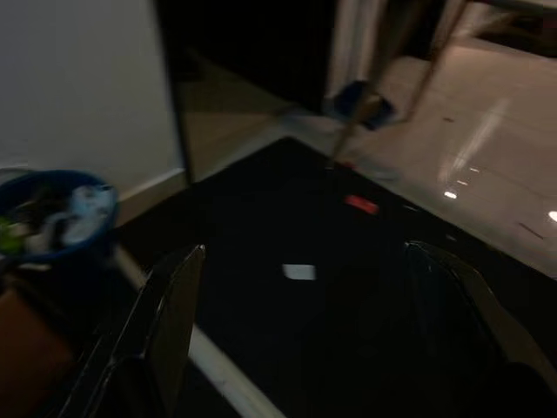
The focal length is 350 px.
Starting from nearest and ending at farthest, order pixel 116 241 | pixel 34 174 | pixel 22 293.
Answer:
pixel 22 293 → pixel 34 174 → pixel 116 241

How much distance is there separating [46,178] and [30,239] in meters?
0.18

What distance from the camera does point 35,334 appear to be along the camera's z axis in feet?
2.48

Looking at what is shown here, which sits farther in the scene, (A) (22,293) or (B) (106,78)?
(B) (106,78)

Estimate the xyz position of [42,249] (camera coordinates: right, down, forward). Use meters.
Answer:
(-0.527, 0.100, 0.796)

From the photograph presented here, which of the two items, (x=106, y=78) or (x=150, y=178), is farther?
(x=150, y=178)

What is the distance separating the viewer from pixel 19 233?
0.80 metres

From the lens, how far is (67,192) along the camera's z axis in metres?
0.91

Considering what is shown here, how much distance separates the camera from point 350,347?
873 millimetres

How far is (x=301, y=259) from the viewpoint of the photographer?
1.06 metres

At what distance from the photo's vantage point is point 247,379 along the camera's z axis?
0.81m

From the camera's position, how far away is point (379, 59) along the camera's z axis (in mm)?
1113

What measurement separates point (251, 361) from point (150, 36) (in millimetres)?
855

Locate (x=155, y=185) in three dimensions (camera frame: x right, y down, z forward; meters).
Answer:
(-0.407, -0.064, 1.178)

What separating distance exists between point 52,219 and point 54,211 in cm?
3.4

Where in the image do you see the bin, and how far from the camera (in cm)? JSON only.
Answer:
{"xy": [52, 213], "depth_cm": 85.9}

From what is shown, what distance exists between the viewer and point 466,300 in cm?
7.9

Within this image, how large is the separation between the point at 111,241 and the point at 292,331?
1.687 ft
